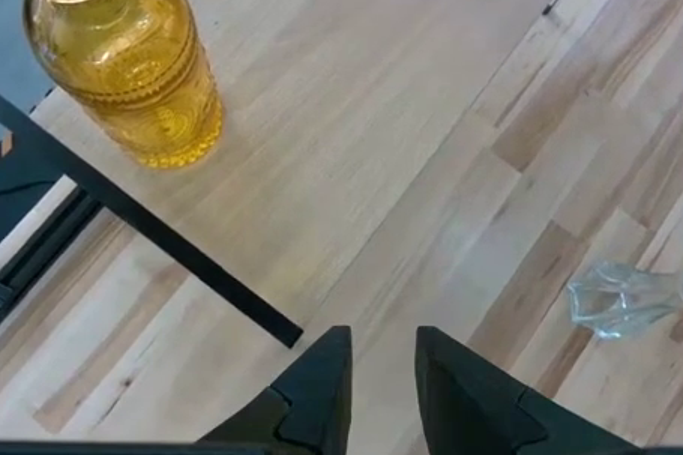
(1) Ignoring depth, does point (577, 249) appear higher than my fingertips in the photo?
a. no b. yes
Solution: b
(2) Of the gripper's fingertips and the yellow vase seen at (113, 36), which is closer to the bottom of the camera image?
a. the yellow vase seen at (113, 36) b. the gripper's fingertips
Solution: b
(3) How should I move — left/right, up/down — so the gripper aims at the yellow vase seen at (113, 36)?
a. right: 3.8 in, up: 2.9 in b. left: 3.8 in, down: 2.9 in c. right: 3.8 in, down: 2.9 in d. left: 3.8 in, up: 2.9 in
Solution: d
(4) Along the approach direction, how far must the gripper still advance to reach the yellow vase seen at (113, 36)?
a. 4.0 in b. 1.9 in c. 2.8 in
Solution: a
